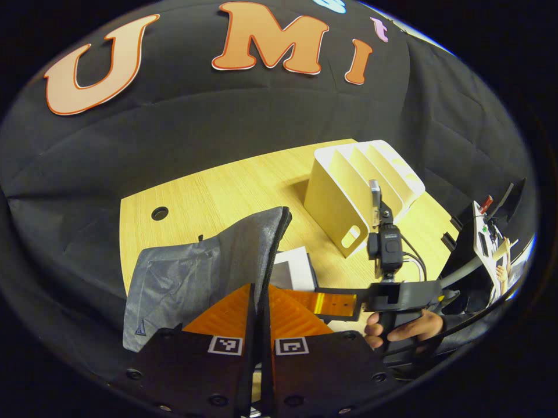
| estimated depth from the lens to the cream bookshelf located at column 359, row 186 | 17 inches |
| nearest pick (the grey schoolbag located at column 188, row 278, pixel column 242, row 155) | The grey schoolbag located at column 188, row 278 |
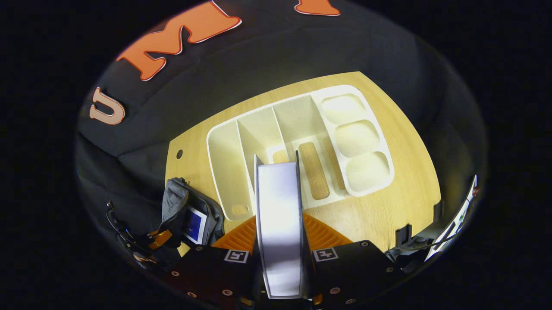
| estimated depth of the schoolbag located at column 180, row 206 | 15 inches |
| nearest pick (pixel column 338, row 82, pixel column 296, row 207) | Pixel column 296, row 207 |
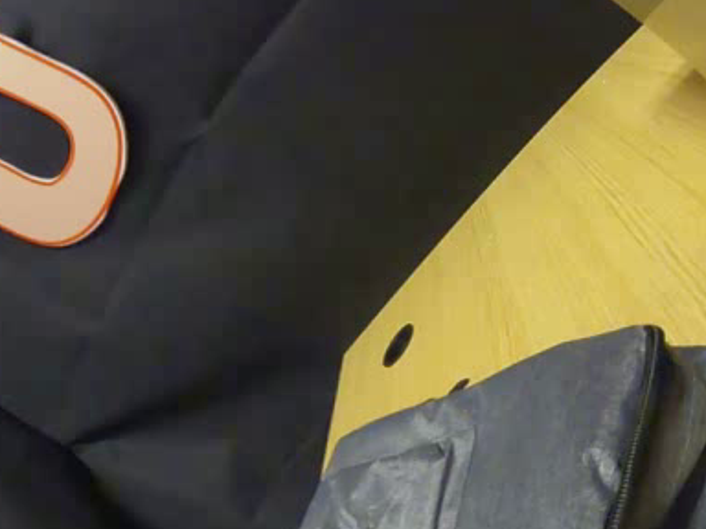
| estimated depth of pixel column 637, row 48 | 22 inches |
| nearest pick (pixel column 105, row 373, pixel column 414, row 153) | Pixel column 414, row 153 |
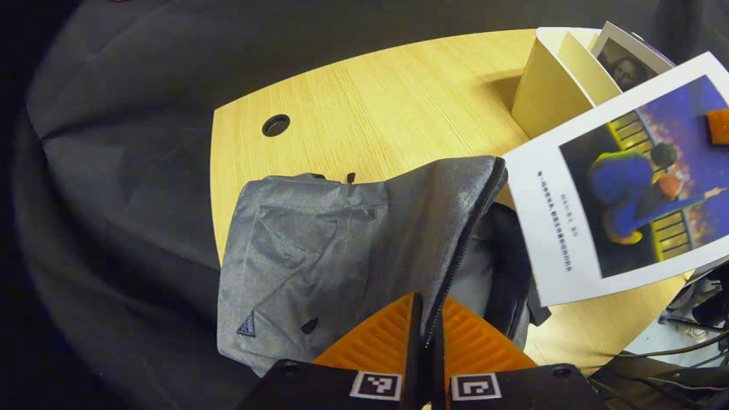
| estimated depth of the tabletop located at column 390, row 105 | 18 inches |
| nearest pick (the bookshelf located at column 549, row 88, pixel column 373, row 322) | Pixel column 373, row 322 |
